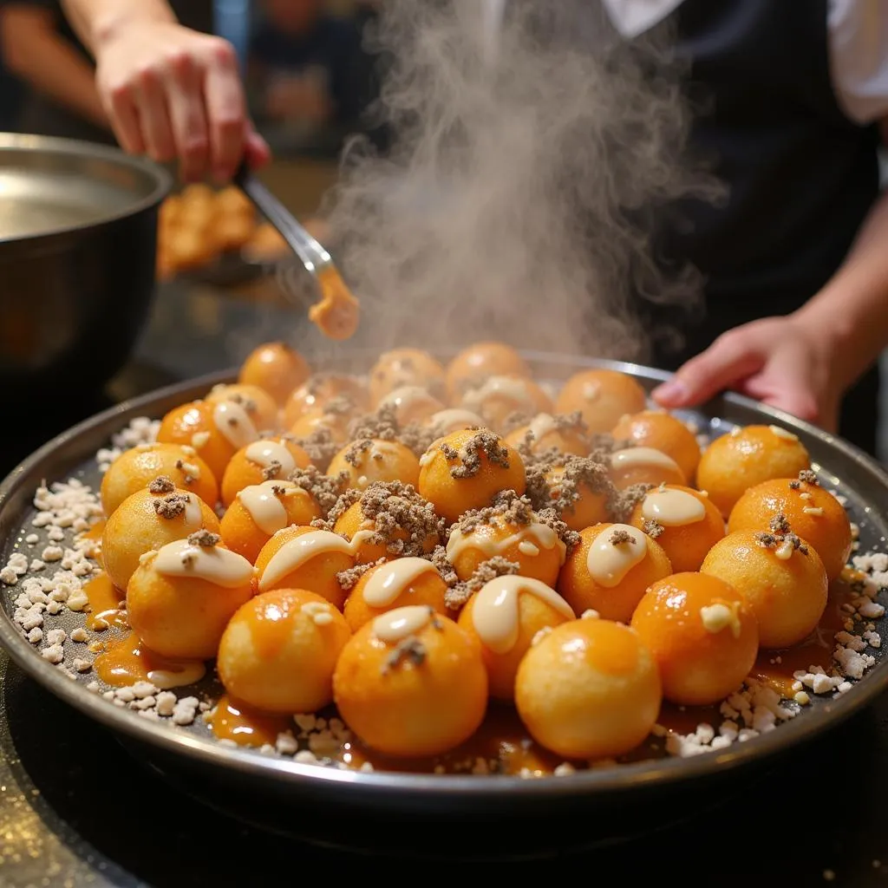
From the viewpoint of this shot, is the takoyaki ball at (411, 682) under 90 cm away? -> Yes.
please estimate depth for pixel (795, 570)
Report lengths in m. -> 0.464 m.
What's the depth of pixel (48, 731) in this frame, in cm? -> 45.3 cm.
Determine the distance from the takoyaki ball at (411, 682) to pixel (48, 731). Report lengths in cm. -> 12.1 cm.
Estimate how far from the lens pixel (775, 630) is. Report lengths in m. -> 0.464 m.
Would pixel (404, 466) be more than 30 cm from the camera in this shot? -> Yes.
